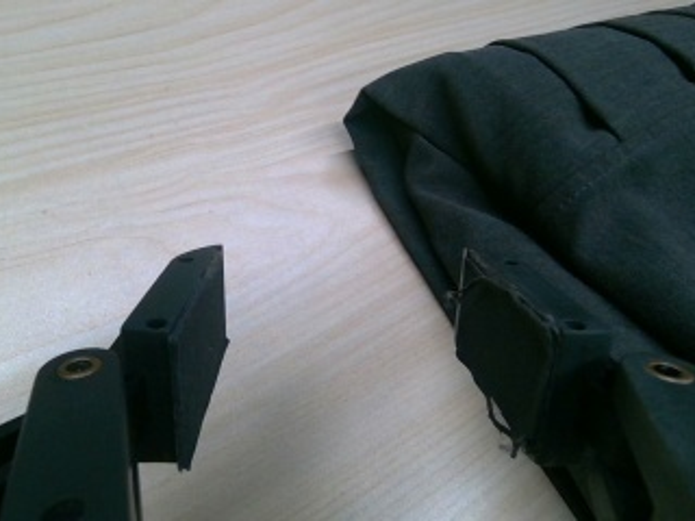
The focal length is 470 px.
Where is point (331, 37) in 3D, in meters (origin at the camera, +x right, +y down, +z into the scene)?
(-0.008, -0.108, 0.228)

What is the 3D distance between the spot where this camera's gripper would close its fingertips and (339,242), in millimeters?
53

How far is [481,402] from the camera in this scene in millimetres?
147

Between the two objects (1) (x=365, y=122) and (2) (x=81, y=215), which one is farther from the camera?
(1) (x=365, y=122)

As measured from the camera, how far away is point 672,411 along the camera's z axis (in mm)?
62

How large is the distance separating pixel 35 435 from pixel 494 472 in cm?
12.2

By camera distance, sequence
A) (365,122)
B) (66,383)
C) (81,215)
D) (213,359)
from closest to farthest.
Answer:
(66,383), (213,359), (81,215), (365,122)

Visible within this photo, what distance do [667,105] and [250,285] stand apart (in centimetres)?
14.8

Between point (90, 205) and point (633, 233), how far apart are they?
167 millimetres

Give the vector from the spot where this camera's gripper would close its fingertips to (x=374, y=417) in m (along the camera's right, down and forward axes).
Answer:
(0.008, 0.037, 0.022)

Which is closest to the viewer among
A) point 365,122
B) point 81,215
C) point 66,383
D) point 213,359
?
point 66,383

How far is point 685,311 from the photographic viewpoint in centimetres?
13.4

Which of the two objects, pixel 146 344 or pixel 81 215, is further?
pixel 81 215

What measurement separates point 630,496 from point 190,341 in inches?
2.60

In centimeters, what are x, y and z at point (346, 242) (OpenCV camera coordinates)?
(-0.1, -0.6, 16.6)

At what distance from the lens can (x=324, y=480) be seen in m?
0.123

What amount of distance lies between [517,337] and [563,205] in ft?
0.276

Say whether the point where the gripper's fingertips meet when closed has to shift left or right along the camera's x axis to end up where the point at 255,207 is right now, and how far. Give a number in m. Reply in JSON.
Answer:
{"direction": "left", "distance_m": 0.031}

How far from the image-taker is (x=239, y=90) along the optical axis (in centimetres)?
19.2

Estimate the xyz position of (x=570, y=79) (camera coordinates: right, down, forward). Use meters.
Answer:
(0.073, -0.060, 0.162)

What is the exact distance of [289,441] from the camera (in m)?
0.126

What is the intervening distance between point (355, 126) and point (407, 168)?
2.7 cm

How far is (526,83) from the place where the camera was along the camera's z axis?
161 mm

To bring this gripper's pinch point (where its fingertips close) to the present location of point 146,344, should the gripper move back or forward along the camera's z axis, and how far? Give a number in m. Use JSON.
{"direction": "back", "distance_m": 0.045}

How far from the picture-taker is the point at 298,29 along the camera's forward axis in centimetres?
22.4

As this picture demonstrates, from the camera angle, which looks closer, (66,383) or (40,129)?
(66,383)

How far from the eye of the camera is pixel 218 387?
12.8 cm
